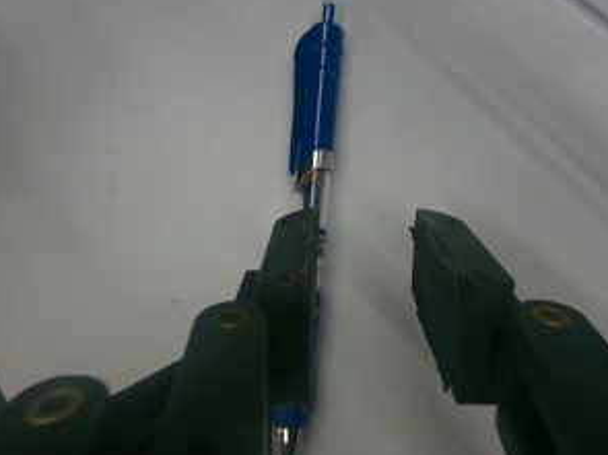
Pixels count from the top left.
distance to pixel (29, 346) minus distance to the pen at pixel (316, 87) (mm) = 27
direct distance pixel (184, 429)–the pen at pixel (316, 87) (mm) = 111
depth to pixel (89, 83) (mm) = 177
